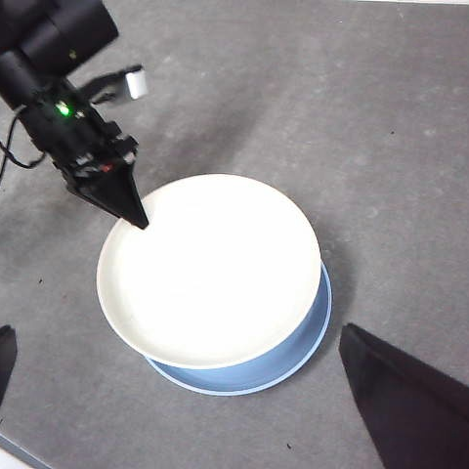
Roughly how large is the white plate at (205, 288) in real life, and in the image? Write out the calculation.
Actual span: about 19.6 cm
Edges: (97, 272), (319, 272)
Span in pixels = 319 - 97 = 222 px
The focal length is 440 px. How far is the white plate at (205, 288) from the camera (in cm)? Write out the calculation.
Depth = focal length * actual span / span in pixels = 440 * 19.6 / 222 = 38.8 cm
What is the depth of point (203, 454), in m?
0.38
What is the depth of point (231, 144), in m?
0.58
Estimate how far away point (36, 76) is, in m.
0.35
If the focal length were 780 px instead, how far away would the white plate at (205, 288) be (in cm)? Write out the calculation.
Depth = focal length * actual span / span in pixels = 780 * 19.6 / 222 = 68.9 cm
